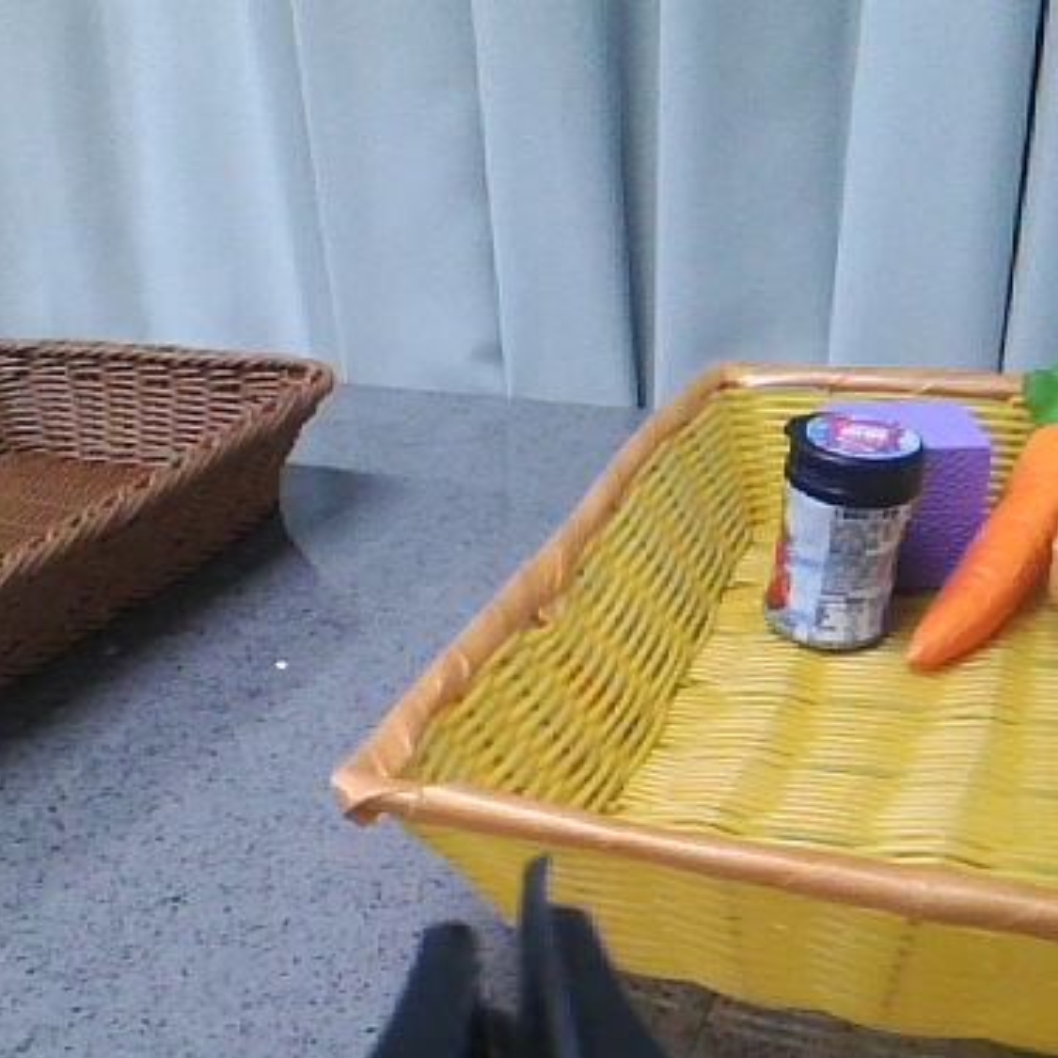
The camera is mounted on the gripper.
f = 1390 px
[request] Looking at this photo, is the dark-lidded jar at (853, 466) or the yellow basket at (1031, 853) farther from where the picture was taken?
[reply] The dark-lidded jar
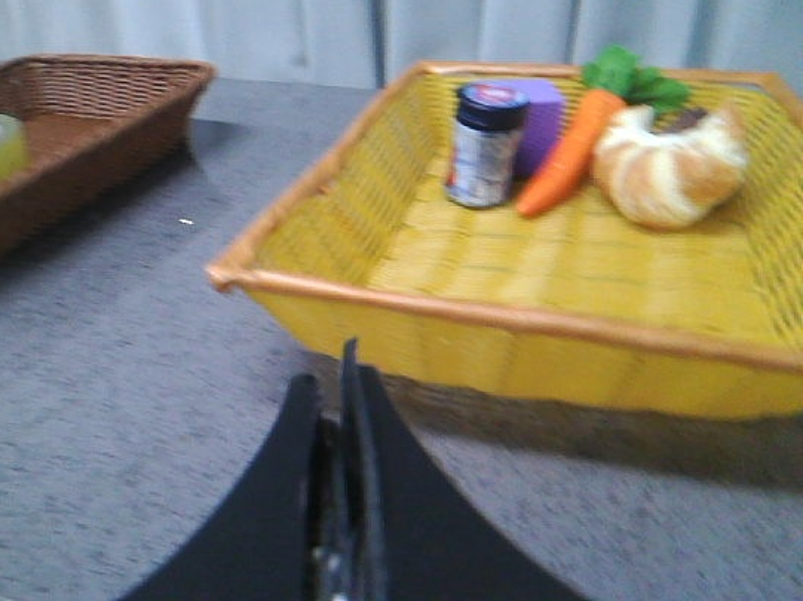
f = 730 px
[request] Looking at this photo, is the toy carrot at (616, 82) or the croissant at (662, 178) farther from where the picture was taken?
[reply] The toy carrot
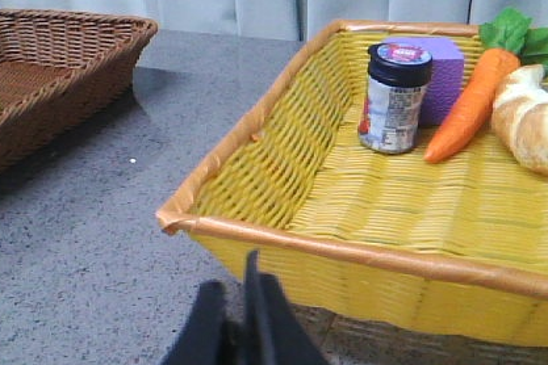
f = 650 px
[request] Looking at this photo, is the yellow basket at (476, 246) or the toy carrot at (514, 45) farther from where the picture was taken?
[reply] The toy carrot
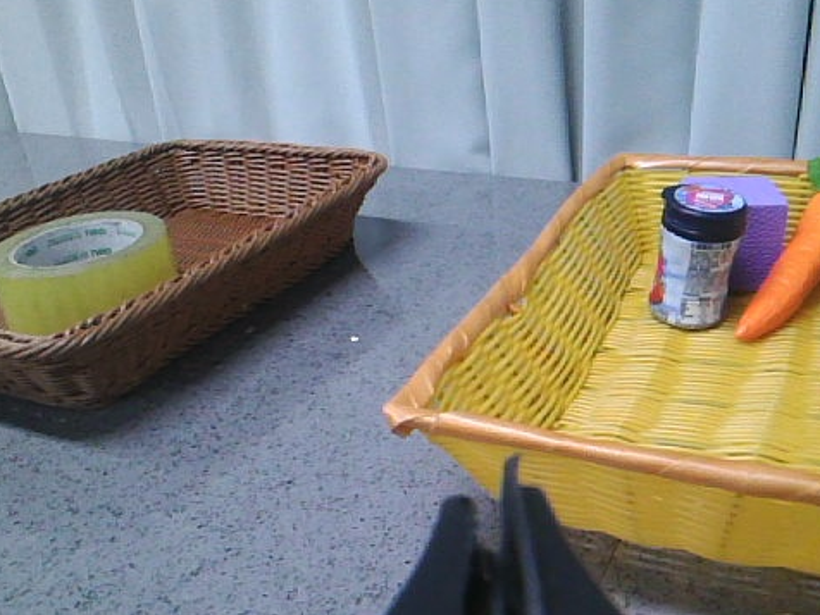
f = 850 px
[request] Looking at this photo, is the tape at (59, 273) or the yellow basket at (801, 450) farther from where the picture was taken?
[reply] The tape
